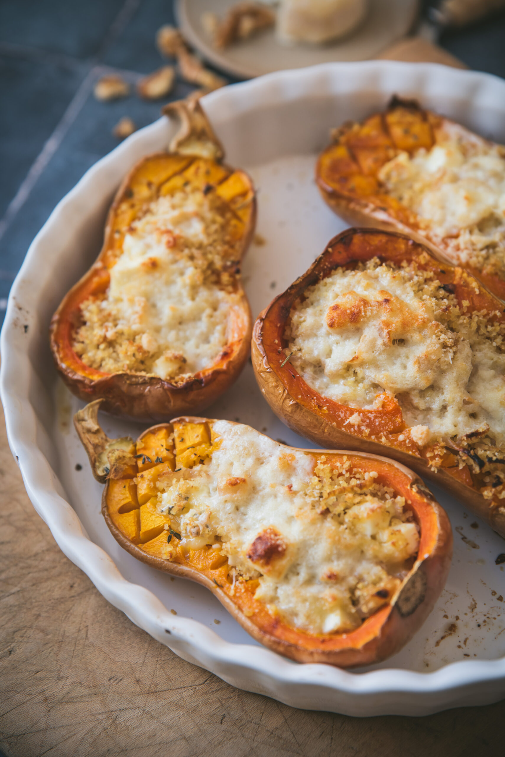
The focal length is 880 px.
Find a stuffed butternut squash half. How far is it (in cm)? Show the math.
Pixel: (280, 534)
Edges: (78, 430), (435, 597)
Size in pixels = sqrt((435 - 78)^2 + (597 - 430)^2) = 394 px
Real size ≈ 18.5 cm
Depth = focal length * real size / size in pixels = 880 * 18.5 / 394 = 41.3 cm
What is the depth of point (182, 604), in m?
0.442
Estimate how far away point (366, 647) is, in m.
0.381
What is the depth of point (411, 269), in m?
0.467
